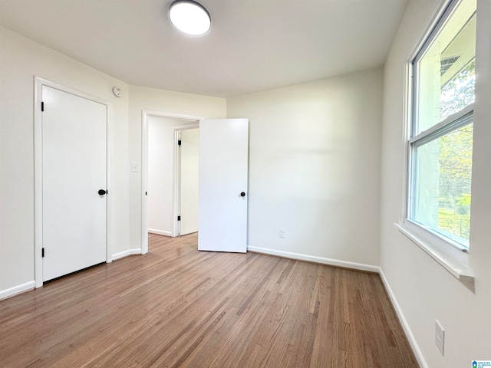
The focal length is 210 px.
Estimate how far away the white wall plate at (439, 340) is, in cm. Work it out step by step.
Edge pixels: (436, 320), (444, 355)
Physical size ≈ 17.7 cm
Size in the image = √((444 − 436)² + (355 − 320)²) = 36 px
Distance = focal length × physical size ÷ size in the image = 210 × 17.7 ÷ 36 = 103.2 cm
